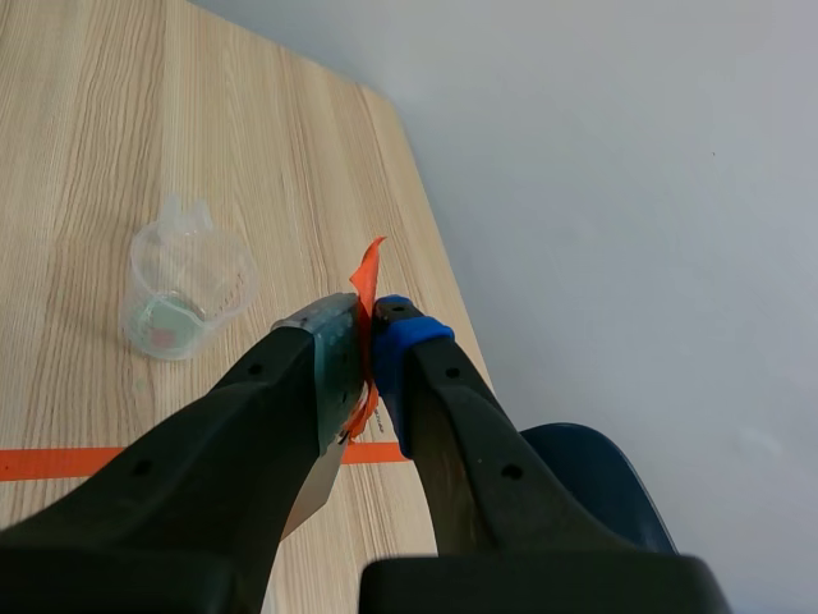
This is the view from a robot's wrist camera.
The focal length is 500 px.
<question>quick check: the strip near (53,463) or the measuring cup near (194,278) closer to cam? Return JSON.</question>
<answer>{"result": "strip"}</answer>
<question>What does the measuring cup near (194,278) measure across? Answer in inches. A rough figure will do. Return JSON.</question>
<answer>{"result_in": 4}</answer>
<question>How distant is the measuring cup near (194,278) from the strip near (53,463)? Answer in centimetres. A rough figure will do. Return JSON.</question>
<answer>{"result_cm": 18}</answer>
